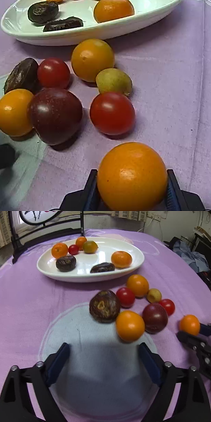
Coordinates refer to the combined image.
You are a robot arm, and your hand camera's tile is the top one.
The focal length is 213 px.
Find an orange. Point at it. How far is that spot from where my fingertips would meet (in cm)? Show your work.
Where the fingertips would meet: pixel (134, 180), depth ≈ 12.9 cm
Orange: pixel (132, 178), depth ≈ 9.5 cm
Ahead = object depth − fingertip depth = 9.5 − 12.9 = -3.4 cm
Right of the fingertips ≈ -0.1 cm
Down from the fingertips ≈ -1.0 cm
Distance = √(ahead² + right² + down²) = √((-3.4)² + (-0.1)² + (-1.0)²) = 3.5 cm
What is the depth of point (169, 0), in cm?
24.6
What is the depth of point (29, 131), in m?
0.156
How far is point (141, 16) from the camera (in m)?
0.180
